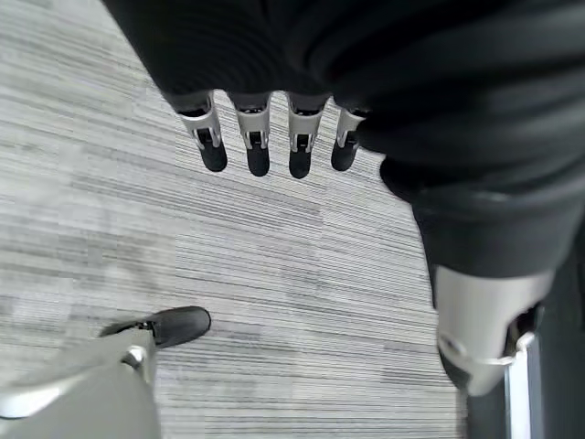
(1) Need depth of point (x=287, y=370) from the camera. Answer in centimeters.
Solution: Roughly 61.2 centimeters.
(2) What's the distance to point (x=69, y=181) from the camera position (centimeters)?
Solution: Roughly 53.3 centimeters.
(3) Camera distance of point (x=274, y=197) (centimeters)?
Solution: Roughly 67.7 centimeters.
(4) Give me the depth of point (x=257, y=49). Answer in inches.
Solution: Roughly 2.6 inches.
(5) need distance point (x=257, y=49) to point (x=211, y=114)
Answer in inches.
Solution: Roughly 3.0 inches.
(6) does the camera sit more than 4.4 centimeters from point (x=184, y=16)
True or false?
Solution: True.
